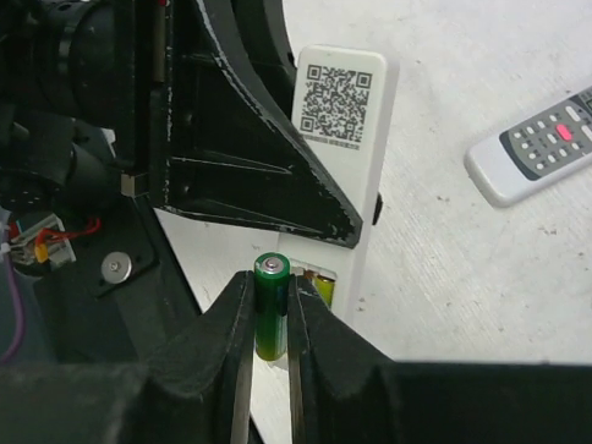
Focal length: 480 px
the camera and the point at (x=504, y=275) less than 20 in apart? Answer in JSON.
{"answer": true}

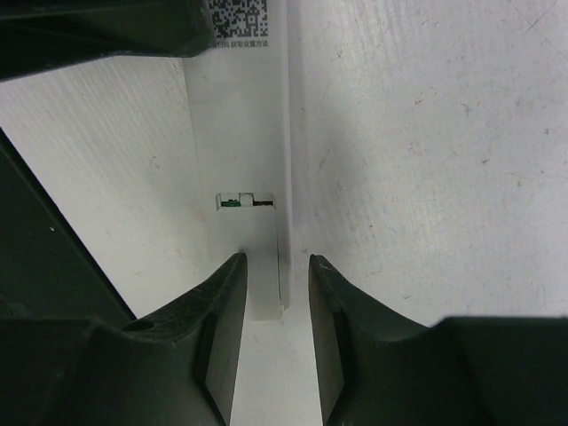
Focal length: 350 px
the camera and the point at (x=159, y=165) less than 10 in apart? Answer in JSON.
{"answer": true}

